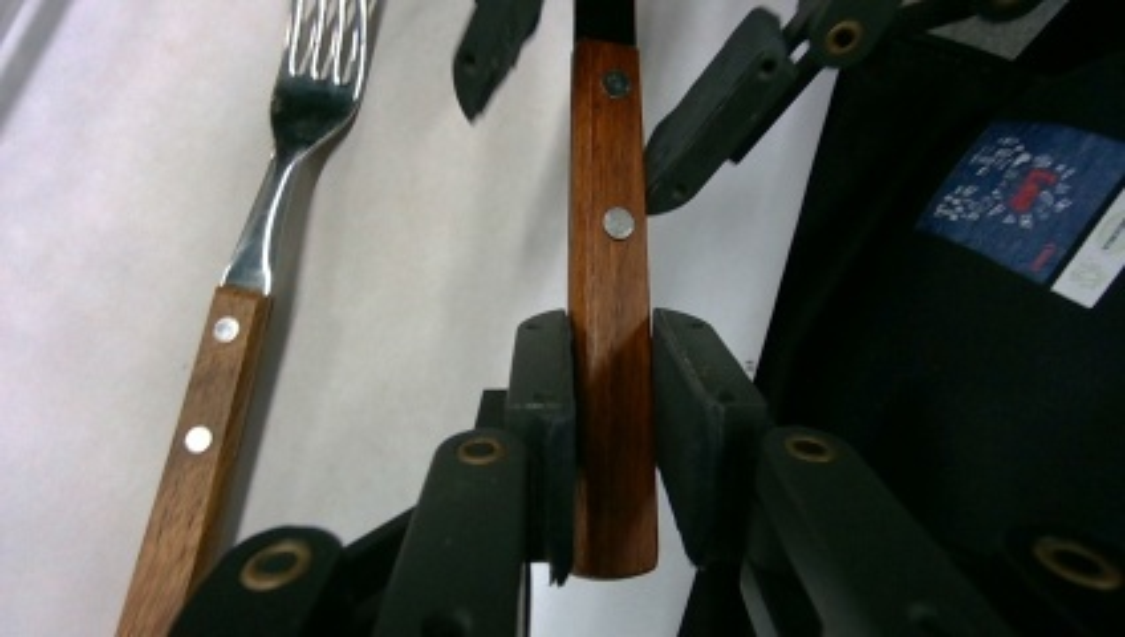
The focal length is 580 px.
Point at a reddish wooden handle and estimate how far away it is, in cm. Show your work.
Position in the image: (184, 521)
Edge pixels: (167, 457), (231, 475)
Size in pixels = √((231 − 167)² + (475 − 457)²) = 66 px
Actual size ≈ 1.5 cm
Depth = focal length × actual size ÷ size in pixels = 580 × 1.5 ÷ 66 = 13.2 cm
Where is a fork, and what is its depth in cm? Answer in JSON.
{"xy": [322, 72], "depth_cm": 16.3}
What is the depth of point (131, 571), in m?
0.142
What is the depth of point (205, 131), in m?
0.161
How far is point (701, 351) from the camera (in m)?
0.082
